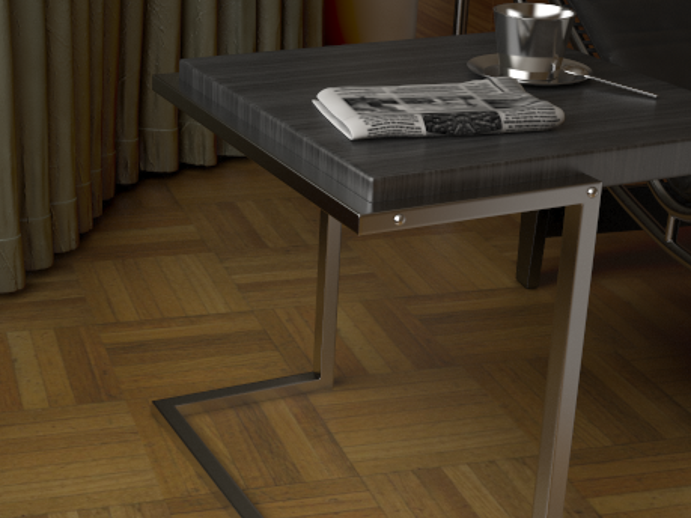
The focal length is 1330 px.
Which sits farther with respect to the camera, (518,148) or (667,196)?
(667,196)

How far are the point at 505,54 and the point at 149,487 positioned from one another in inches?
27.6

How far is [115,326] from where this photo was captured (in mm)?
2131

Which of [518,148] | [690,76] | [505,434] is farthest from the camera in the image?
[690,76]

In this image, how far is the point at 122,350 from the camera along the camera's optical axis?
2.05 meters

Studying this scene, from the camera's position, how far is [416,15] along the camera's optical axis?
3421 mm

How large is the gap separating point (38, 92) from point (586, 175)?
1095 millimetres

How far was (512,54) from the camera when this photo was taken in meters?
1.62

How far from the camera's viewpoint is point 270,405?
192 cm

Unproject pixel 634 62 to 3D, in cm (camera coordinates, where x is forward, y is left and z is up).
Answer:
(211, -44, 31)

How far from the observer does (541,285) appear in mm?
2388

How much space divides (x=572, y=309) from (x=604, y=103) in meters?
0.27

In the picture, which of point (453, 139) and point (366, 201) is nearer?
point (366, 201)

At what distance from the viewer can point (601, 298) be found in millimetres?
2349

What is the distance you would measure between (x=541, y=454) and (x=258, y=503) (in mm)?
383

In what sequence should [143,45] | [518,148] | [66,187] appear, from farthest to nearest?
[143,45] → [66,187] → [518,148]

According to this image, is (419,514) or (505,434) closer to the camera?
(419,514)

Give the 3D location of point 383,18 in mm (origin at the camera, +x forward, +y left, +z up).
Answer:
(3393, -96, 612)

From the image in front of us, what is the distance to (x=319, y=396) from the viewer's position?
1.96 m

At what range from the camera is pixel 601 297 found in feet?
7.73

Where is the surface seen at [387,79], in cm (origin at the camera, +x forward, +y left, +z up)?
(162, -5, 22)

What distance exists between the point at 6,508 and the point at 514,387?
780 millimetres

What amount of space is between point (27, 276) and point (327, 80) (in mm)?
910
